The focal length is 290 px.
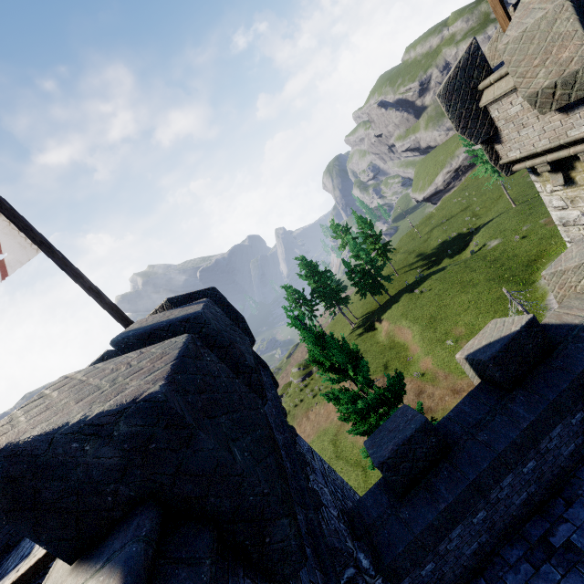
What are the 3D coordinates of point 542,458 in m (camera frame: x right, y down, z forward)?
(4.72, 3.14, 5.50)

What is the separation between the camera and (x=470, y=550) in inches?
214

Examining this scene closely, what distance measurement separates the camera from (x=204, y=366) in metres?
2.71

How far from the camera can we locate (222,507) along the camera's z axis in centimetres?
202

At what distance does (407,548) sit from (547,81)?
366 inches

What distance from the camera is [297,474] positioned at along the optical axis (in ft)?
13.6

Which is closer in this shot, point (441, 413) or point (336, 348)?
point (336, 348)

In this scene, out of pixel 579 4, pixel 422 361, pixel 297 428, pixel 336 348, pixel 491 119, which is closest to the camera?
pixel 579 4

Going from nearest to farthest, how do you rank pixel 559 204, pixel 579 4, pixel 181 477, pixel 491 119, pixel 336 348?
1. pixel 181 477
2. pixel 579 4
3. pixel 491 119
4. pixel 559 204
5. pixel 336 348

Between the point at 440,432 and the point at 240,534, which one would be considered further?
the point at 440,432

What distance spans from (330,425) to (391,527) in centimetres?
2766

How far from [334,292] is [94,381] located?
129 ft

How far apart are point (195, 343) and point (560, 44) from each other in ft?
26.6

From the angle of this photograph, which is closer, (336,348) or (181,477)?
(181,477)

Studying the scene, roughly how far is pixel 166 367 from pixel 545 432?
681 centimetres

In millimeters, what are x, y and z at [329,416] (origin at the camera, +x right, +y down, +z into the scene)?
(4215, 13863, 32500)

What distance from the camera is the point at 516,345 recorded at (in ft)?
19.1

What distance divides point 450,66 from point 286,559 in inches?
3894

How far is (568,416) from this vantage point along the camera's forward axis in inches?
216

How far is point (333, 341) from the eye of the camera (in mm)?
11844

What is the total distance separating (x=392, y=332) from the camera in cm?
3444

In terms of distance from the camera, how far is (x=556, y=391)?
541cm

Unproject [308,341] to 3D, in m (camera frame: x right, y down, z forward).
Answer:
(0.68, 2.00, 11.73)
